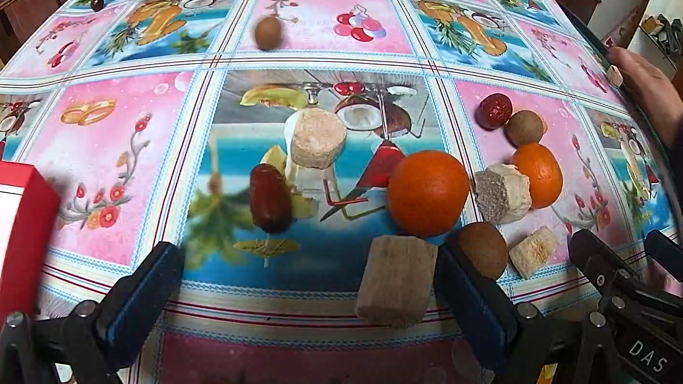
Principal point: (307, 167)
Provide the 3D position vector of the red date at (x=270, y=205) in the camera's frame, axes x right, y down, z forward, in metres.
(-0.014, 0.016, 0.111)
